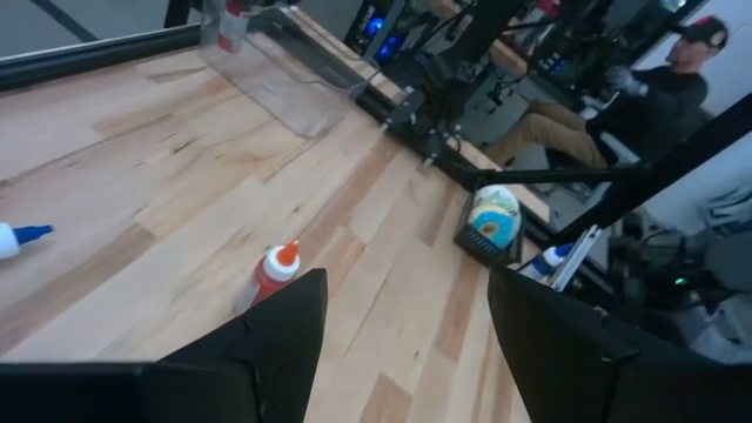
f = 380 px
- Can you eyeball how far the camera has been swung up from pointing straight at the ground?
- 51°
